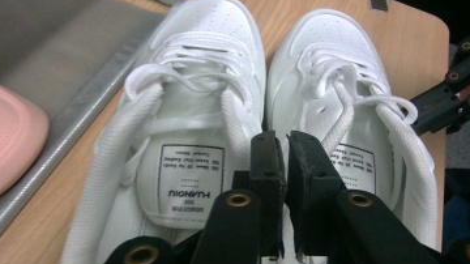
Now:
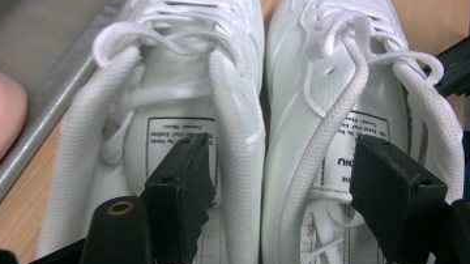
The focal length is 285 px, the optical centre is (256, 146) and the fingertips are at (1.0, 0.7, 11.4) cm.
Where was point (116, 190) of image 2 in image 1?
[127, 209]
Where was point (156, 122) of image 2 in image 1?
[169, 148]
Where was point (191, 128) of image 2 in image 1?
[200, 155]
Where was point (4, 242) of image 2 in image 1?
[13, 257]
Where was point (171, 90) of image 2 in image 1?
[186, 121]
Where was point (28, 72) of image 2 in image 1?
[50, 100]
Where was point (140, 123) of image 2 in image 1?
[155, 149]
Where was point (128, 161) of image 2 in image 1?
[141, 183]
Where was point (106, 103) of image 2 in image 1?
[135, 130]
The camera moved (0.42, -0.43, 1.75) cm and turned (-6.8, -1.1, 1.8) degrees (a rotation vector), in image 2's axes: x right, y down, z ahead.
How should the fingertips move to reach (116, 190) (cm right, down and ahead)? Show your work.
In image 1: (127, 209)
Lens distortion: small
Without the rotation = (127, 209) rotated by (6.8, 1.1, -1.8) degrees = (137, 178)
Shift in x = 137 − 116 = 21 px
Pixels from centre = 137 − 256 = -119 px
Depth = (focal length × move right − pixels from centre × move ahead) / shift = (285 × 0.42 − (-119) × 1.75) / 21 = (119.7 − (-208.25)) / 21 = 327.95 / 21 = 15.6 cm
Right of the camera = (x − centre x) × depth / focal length = (116 − 256) × 15.6 / 285 = -7.7 cm
Down from the camera = (y − centre y) × depth / focal length = (190 − 146) × 15.6 / 285 = 2.4 cm
Offset = (right, down, depth) − fingertips = (-7.7, 2.4, 15.6) − (1.0, 0.7, 11.4) = (-8.7, 1.7, 4.2) cm
Would closing now pinch that exact spot? no
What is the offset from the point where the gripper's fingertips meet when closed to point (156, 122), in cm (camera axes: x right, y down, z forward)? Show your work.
In image 1: (169, 148)
Lens distortion: small
Without the rotation = (169, 148) rotated by (6.8, 1.1, -1.8) degrees = (174, 117)
Shift in x = 174 − 156 = 18 px
Pixels from centre = 174 − 256 = -82 px
Depth = (focal length × move right − pixels from centre × move ahead) / shift = (285 × 0.42 − (-82) × 1.75) / 18 = (119.7 − (-143.5)) / 18 = 263.2 / 18 = 14.6 cm
Right of the camera = (x − centre x) × depth / focal length = (156 − 256) × 14.6 / 285 = -5.1 cm
Down from the camera = (y − centre y) × depth / focal length = (122 − 146) × 14.6 / 285 = -1.2 cm
Offset = (right, down, depth) − fingertips = (-5.1, -1.2, 14.6) − (1.0, 0.7, 11.4) = (-6.1, -1.9, 3.2) cm
Would closing now pinch that exact spot? no
